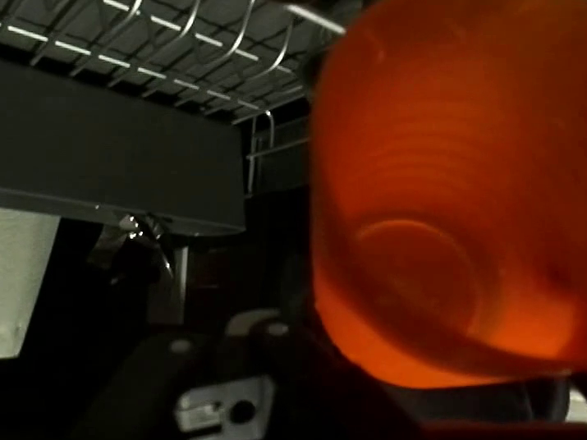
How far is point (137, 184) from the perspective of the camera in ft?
1.59

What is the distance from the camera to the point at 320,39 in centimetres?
40.5

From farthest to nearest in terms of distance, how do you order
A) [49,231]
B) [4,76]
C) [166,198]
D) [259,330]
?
1. [49,231]
2. [166,198]
3. [4,76]
4. [259,330]

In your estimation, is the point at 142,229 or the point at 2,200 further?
the point at 142,229

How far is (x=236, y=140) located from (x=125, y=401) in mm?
464

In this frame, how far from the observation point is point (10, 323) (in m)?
0.58

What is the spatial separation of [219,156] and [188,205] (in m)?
0.06

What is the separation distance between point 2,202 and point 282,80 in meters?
0.23

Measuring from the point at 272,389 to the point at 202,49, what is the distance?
36.0 cm

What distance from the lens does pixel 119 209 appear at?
0.48m

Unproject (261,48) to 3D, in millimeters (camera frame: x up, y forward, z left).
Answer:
(120, 425, 22)

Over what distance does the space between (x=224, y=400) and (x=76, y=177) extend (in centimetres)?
37.5

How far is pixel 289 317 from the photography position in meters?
0.13

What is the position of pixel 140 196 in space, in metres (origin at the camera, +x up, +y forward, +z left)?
(0.019, 0.483, 0.121)

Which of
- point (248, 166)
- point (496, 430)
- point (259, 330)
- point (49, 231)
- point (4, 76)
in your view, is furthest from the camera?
point (49, 231)

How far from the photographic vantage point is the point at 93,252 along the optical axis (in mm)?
814

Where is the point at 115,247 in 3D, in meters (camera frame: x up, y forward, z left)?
(-0.037, 0.825, 0.241)

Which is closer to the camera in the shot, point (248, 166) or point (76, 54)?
point (76, 54)

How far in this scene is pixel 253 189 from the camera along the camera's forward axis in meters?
0.55

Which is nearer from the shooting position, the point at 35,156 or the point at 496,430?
the point at 496,430

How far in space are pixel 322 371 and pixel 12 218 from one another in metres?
0.55

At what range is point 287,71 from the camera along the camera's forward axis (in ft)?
1.48

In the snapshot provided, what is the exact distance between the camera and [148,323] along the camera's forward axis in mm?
892
